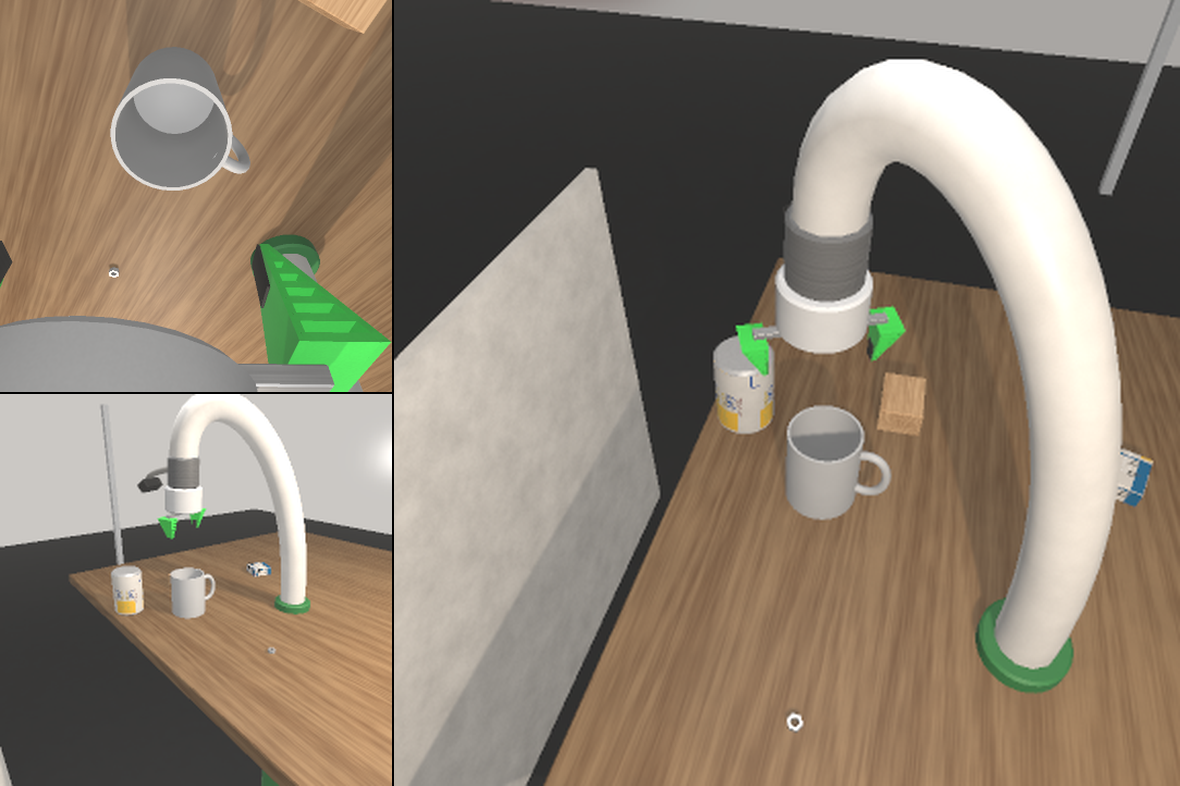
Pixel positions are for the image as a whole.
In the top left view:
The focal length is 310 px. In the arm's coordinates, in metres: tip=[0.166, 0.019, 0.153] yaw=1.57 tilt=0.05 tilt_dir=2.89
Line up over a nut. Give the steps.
Nut: at (113, 272)
Where the gripper would land: (159, 96)
Offset right in the image ≈ -0.073 m
Offset up in the image ≈ -0.256 m
Image right, in the arm's axes = (cos(yaw), sin(yaw)) = (cos(1.57), sin(1.57)) = (0.001, 1.000)
Image up, in the arm's axes = (-sin(yaw), cos(yaw)) = (-1.000, 0.001)
Move = offset right * image right + offset up * image up = -0.073 * (0.001, 1.000) + (-0.256) * (-1.000, 0.001) = (0.256, -0.073) m
New position = tip + move = (0.166, 0.019) + (0.256, -0.073) = (0.422, -0.054) m
Length of the move = sqrt(0.256^2 + (-0.073)^2) = 0.266 m
Lined up to begin with (within 0.02 m)? 0.266 >= 0.02, so no
